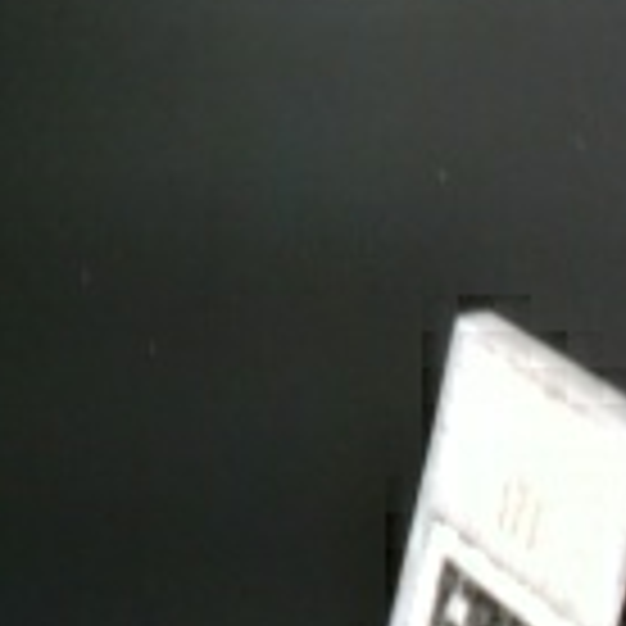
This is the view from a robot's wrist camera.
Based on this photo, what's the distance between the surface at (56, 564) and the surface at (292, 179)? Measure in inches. 3.4 in
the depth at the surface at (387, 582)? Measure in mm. 151 mm
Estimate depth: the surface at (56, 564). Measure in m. 0.184 m
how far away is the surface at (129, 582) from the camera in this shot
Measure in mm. 175 mm
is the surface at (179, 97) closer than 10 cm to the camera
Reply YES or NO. NO
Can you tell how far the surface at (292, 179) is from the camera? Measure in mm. 158 mm
